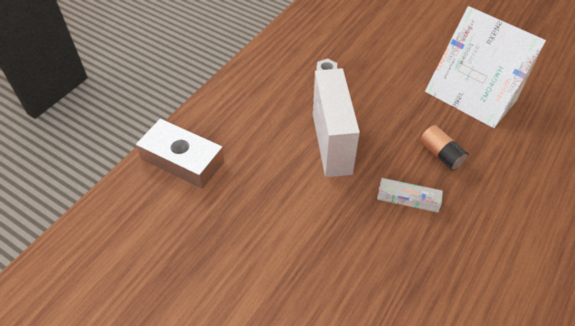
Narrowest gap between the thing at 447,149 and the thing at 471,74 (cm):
5.9
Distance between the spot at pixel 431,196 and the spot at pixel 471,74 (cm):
18.0
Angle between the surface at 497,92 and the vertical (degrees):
32
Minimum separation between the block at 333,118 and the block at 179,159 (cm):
11.1
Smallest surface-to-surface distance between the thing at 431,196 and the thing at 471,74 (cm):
13.2
